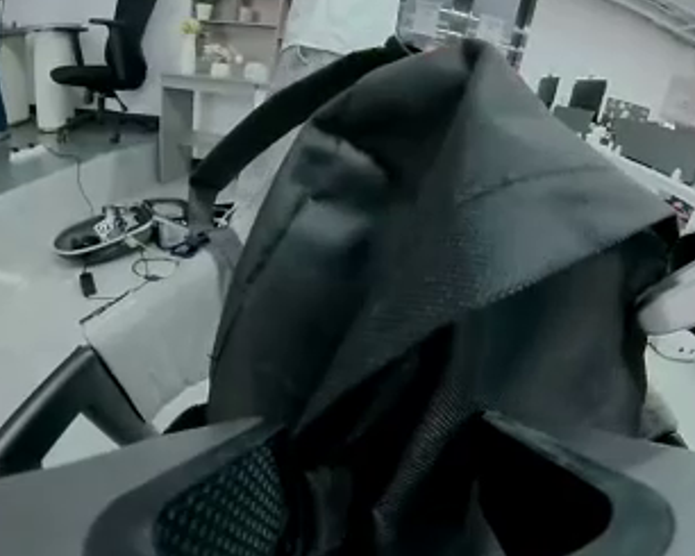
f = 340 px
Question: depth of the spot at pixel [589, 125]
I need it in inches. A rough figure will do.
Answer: 83 in

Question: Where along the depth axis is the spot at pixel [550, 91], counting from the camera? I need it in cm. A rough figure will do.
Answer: 313 cm

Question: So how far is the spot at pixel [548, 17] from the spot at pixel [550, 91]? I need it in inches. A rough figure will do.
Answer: 43 in

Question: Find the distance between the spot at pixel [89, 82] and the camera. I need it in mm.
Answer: 1784 mm

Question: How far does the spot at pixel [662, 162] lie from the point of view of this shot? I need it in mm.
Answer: 1312 mm

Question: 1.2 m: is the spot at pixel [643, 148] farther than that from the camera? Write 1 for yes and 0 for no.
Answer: 1

